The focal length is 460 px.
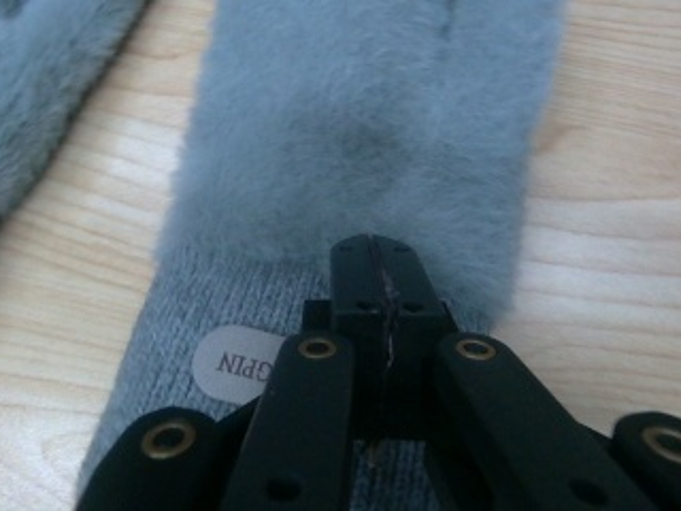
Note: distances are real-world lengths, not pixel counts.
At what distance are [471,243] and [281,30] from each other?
0.327 feet

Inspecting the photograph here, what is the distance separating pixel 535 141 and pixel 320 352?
0.100m

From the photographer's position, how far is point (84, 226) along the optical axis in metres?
0.142

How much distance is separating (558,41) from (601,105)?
0.080ft

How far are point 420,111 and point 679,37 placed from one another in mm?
96

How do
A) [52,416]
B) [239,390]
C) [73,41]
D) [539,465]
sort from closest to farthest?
[539,465]
[239,390]
[52,416]
[73,41]

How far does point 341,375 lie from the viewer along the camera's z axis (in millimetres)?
67

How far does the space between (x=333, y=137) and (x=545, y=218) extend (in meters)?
0.066

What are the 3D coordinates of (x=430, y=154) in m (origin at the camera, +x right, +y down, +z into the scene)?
(0.025, -0.028, 0.129)

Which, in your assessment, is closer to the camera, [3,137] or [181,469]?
[181,469]

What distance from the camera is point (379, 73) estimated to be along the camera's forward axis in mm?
141

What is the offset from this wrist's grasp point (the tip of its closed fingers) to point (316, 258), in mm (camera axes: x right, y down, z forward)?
(-11, -6, 6)

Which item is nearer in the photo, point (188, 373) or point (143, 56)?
point (188, 373)

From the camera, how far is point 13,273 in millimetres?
137

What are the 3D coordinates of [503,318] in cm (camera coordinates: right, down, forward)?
(4.2, 1.6, 12.2)

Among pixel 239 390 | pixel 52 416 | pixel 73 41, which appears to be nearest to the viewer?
pixel 239 390

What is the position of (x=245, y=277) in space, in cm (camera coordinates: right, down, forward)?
(-2.4, 0.6, 11.5)

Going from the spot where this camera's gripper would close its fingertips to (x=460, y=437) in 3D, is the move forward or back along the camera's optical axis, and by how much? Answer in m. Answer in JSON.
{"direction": "back", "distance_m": 0.049}

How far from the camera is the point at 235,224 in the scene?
0.124 m

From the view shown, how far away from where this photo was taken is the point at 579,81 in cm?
15.2

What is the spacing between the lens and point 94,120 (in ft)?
0.509

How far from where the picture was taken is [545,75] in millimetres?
141

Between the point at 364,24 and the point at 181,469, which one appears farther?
the point at 364,24

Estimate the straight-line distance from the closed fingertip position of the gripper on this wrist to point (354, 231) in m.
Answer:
0.016

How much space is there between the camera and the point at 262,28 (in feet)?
0.524

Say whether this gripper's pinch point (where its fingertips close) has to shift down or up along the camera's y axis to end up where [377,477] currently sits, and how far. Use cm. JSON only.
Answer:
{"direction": "down", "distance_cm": 3.6}

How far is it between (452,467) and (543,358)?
2.59 inches
